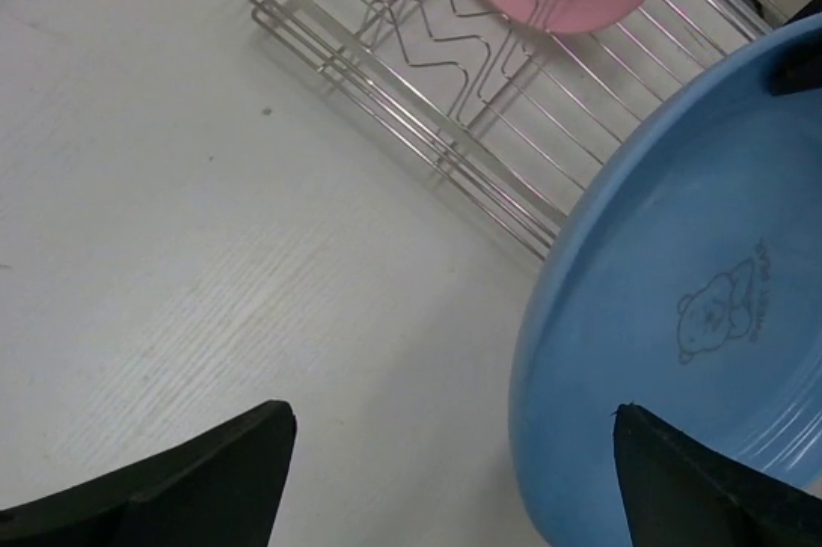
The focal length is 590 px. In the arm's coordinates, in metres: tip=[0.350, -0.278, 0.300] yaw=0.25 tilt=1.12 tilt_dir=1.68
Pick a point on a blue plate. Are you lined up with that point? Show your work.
Blue plate: pixel (745, 281)
Spot straight below the gripper: (357, 456)
Offset right in the image ≈ 0.111 m
Offset up in the image ≈ 0.053 m
Image right, in the arm's axes = (cos(yaw), sin(yaw)) = (cos(0.25), sin(0.25)) = (0.969, 0.247)
Image up, in the arm's axes = (-sin(yaw), cos(yaw)) = (-0.247, 0.969)
Move = offset right * image right + offset up * image up = 0.111 * (0.969, 0.247) + 0.053 * (-0.247, 0.969) = (0.094, 0.079) m
Target = tip + move = (0.350, -0.278) + (0.094, 0.079) = (0.444, -0.199) m
Length of the move = sqrt(0.094^2 + 0.079^2) = 0.123 m
Lined up (within 0.02 m)? 0.123 >= 0.02, so no
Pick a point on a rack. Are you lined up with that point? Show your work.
Rack: pixel (515, 110)
Spot straight below the gripper: (357, 456)
Offset right in the image ≈ 0.115 m
Offset up in the image ≈ 0.284 m
Image right, in the arm's axes = (cos(yaw), sin(yaw)) = (cos(0.25), sin(0.25)) = (0.969, 0.247)
Image up, in the arm's axes = (-sin(yaw), cos(yaw)) = (-0.247, 0.969)
Move = offset right * image right + offset up * image up = 0.115 * (0.969, 0.247) + 0.284 * (-0.247, 0.969) = (0.041, 0.304) m
Target = tip + move = (0.350, -0.278) + (0.041, 0.304) = (0.391, 0.026) m
Length of the move = sqrt(0.041^2 + 0.304^2) = 0.307 m
Lined up (within 0.02 m)? 0.307 >= 0.02, so no
